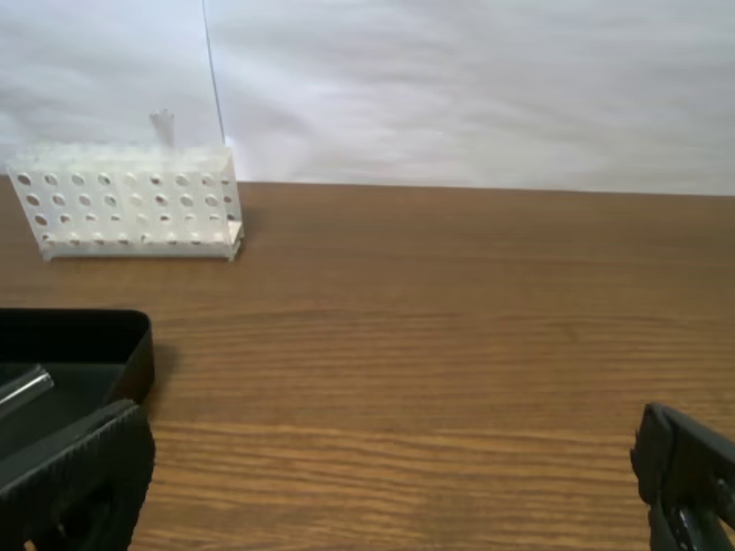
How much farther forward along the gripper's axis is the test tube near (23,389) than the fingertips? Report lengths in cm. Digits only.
14.0

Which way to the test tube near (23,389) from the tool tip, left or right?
left

